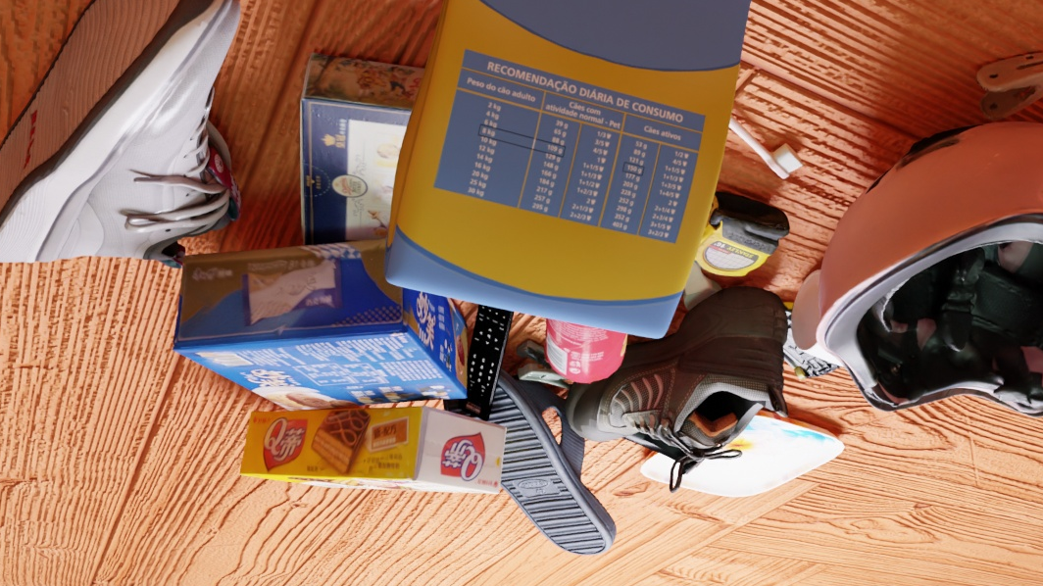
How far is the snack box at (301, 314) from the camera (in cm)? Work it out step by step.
Edge pixels: (173, 342), (465, 321)
Actual size across the line of sight ≈ 21.8 cm
Size in pixels = √((465 − 173)² + (342 − 321)²) = 293 px
Focal length ≈ 900 px
Distance = focal length × actual size / size in pixels = 900 × 21.8 / 293 = 67.0 cm
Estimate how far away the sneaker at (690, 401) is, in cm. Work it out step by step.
Edge pixels: (578, 434), (784, 306)
Actual size across the line of sight ≈ 20.5 cm
Size in pixels = √((784 − 578)² + (434 − 306)²) = 243 px
Distance = focal length × actual size / size in pixels = 900 × 20.5 / 243 = 75.9 cm
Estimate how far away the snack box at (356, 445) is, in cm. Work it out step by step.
Edge pixels: (245, 441), (503, 453)
Actual size across the line of sight ≈ 23.4 cm
Size in pixels = √((503 − 245)² + (453 − 441)²) = 258 px
Distance = focal length × actual size / size in pixels = 900 × 23.4 / 258 = 81.6 cm
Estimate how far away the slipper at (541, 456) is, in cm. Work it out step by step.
Edge pixels: (505, 371), (572, 553)
Actual size across the line of sight ≈ 18.9 cm
Size in pixels = √((572 − 505)² + (553 − 371)²) = 194 px
Distance = focal length × actual size / size in pixels = 900 × 18.9 / 194 = 87.7 cm
